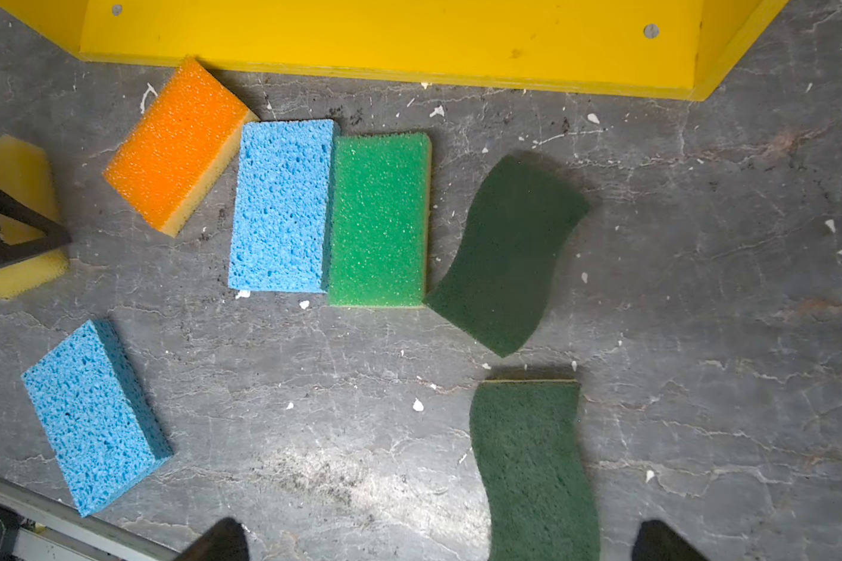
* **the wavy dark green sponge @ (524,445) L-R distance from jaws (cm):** right: 5.3
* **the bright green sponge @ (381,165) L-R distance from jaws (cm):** left: 4.0
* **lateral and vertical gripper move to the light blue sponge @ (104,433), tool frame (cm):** left: 25.6, then down: 13.0
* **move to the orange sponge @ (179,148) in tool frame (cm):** left: 20.0, then up: 5.2, then forward: 27.1
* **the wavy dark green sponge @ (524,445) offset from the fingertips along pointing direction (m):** 0.126
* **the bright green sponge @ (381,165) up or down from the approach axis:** up
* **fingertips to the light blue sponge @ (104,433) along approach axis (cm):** 17.5
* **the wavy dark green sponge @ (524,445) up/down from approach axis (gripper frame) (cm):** down: 9.7
